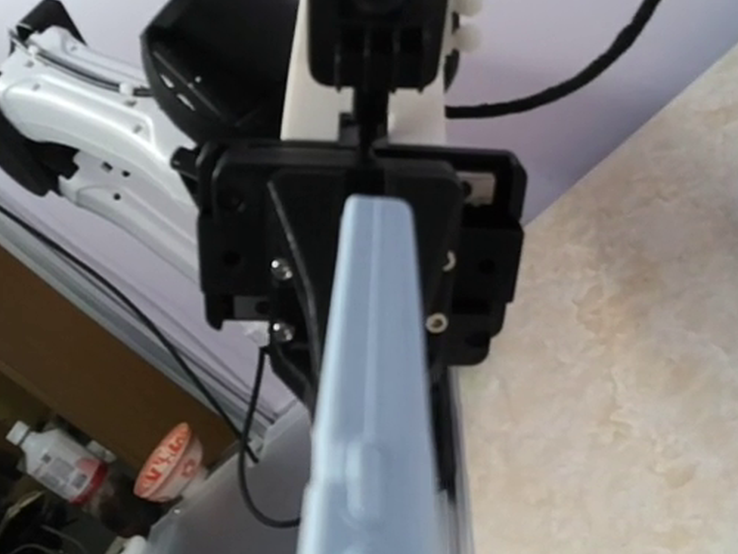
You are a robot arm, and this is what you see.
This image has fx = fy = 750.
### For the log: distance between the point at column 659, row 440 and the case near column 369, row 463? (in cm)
37.3cm.

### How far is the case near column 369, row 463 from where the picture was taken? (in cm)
6.9cm.

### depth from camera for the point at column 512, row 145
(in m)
0.730m.

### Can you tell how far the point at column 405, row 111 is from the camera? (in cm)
24.5cm.

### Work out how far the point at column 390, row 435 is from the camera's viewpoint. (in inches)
2.9in.

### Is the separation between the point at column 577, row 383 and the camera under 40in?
Yes.

